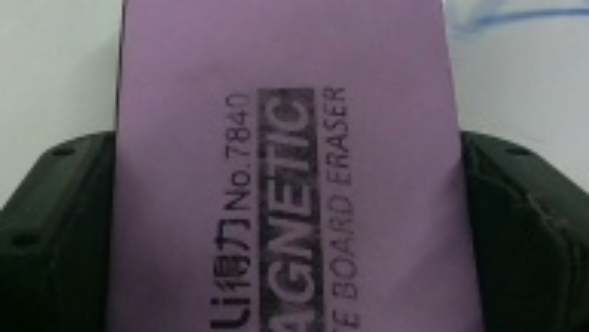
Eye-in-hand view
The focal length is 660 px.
Question: What's the depth to pixel (581,108)? Answer in centimetres.
Answer: Around 12.6 centimetres.

Question: how far apart the purple eraser at (291,239) and pixel (560,59)
Answer in centimetres.
Answer: Around 7.5 centimetres.

Question: Along the viewing direction, how far away is the purple eraser at (291,239)? Answer in centimetres.
Answer: Around 8.1 centimetres.

Question: What distance separates pixel (50,263) from the camera? Answer in centimetres.
Answer: Around 6.4 centimetres.

Question: At what distance from the camera does pixel (28,28) appear? Answer in centimetres.
Answer: Around 14.1 centimetres.

Question: Work out how far pixel (444,306) is from the camera's viewpoint. Answer in centimetres.
Answer: Around 8.0 centimetres.

Question: I'm trying to tell which is farther from the camera, pixel (541,25) or pixel (434,318).
Answer: Pixel (541,25).

Question: How far are pixel (28,28) and pixel (581,108) from each other? Answer in centimetres.
Answer: Around 11.3 centimetres.

